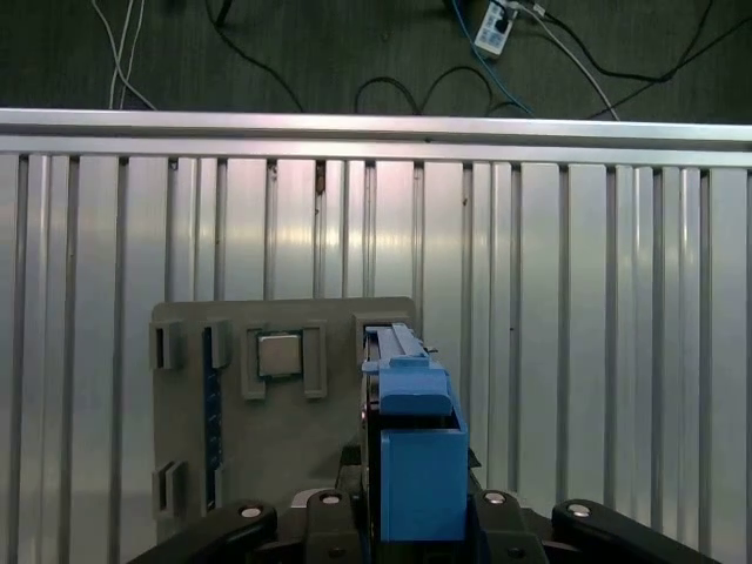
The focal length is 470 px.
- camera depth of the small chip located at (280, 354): 35.6 centimetres
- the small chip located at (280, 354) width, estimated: 3.3 centimetres
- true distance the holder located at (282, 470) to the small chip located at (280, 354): 9.3 centimetres
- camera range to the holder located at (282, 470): 36.4 centimetres
